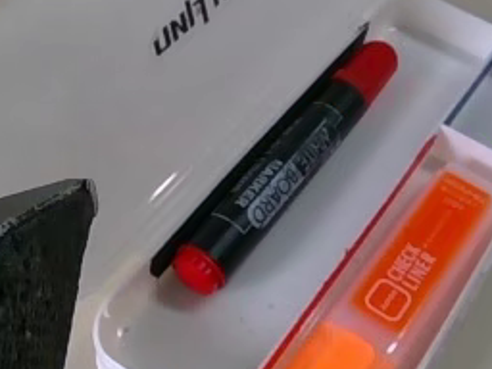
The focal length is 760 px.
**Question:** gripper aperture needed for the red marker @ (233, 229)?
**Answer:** 1.7 centimetres

